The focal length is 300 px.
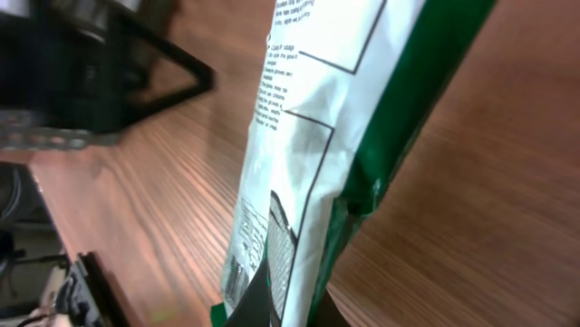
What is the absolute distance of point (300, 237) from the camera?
0.221 feet

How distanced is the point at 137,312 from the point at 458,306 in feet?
1.16

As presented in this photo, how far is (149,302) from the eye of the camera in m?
0.35

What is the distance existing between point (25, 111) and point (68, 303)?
362 millimetres

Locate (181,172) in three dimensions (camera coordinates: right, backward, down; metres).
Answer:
(-0.122, -0.341, 0.011)

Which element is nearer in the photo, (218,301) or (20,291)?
(218,301)

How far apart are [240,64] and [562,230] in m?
0.28

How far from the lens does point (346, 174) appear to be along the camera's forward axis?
0.07 metres

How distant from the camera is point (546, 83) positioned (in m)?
0.16

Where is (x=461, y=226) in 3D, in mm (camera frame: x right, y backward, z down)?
(106, -177, 39)

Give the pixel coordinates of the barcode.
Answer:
(241, 263)

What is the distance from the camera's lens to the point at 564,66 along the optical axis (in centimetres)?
15.9

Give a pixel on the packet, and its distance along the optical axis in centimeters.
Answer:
(335,136), 6.8 centimeters

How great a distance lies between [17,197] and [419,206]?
1.89 meters

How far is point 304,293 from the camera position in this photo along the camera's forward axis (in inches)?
2.65

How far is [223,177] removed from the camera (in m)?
0.30

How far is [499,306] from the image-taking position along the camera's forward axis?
0.531 feet

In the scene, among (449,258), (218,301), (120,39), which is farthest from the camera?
(218,301)

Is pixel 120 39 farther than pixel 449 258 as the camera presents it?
No
